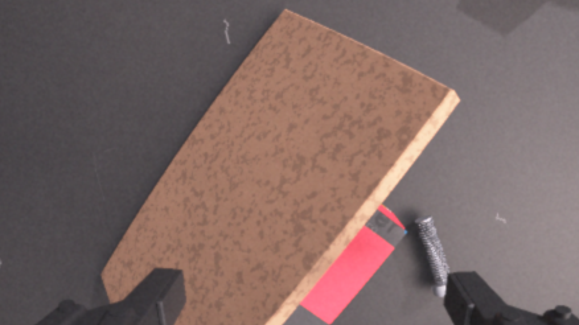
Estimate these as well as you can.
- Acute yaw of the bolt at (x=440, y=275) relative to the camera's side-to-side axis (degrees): 69
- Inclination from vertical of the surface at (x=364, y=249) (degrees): 90
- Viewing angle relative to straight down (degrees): 7
